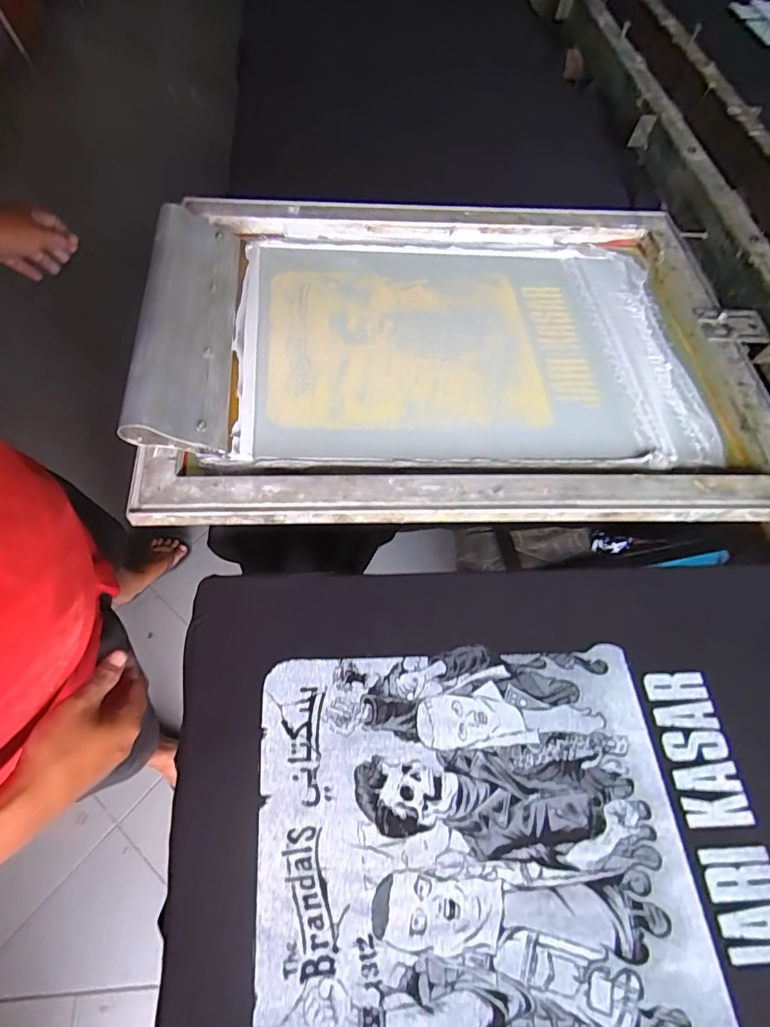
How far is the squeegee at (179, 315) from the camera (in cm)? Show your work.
Edge pixels: (204, 216), (170, 448)
Physical span ~ 26.0 cm
Span in pixels = sqrt((204 - 170)**2 + (448 - 216)**2) = 234 px
Focal length ~ 500 px
Distance from the camera = focal length * physical span / span in pixels = 500 * 26.0 / 234 = 55.6 cm
